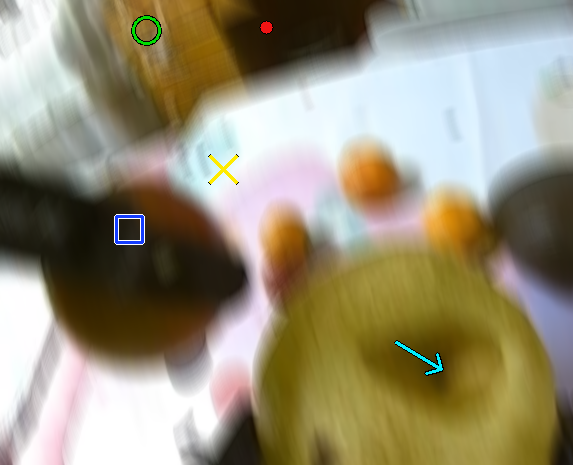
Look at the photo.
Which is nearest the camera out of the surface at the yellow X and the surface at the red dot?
surface at the yellow X

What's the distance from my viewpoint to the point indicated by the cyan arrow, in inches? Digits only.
3.6

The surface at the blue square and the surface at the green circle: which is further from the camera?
surface at the green circle

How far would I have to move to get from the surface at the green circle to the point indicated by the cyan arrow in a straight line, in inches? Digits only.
58.7

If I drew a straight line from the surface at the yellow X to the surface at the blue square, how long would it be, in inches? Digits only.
16.8

